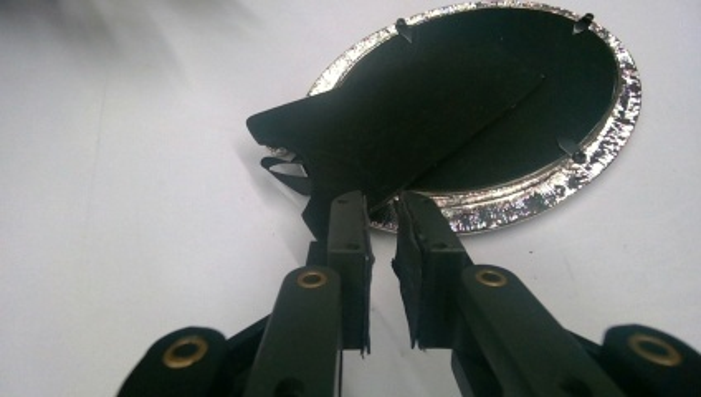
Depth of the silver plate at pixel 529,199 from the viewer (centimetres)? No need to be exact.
14cm.
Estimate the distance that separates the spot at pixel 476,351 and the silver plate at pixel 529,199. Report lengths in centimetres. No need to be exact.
10cm.
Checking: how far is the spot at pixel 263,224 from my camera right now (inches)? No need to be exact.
6in.
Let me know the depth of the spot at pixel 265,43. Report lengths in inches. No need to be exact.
8in.
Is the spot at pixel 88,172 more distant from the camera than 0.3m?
No.
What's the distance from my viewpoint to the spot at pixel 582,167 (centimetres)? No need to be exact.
15cm.
